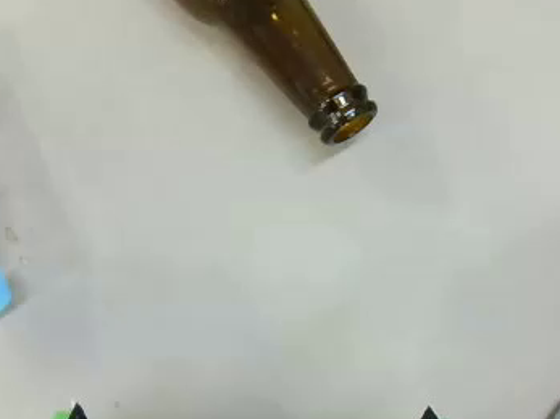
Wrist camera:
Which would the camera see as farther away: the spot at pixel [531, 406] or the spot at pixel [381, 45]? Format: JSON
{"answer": "spot at pixel [381, 45]"}
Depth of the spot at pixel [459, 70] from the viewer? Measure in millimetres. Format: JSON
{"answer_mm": 260}
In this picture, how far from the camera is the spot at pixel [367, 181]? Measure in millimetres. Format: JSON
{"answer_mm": 249}
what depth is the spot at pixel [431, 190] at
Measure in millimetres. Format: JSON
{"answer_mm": 248}
